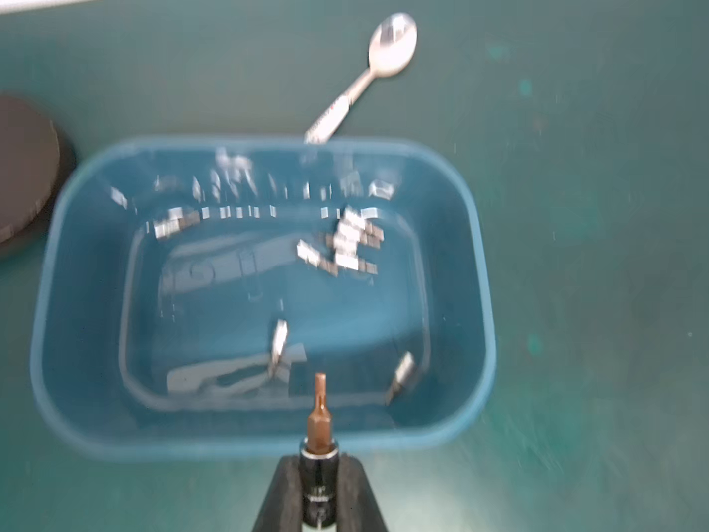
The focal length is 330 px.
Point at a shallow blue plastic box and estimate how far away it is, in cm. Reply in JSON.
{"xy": [155, 315], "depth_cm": 23.2}
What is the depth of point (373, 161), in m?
0.21
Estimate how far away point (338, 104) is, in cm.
27.4
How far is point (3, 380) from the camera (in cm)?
22.4
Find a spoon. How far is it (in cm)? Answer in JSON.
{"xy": [394, 36], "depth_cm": 28.1}
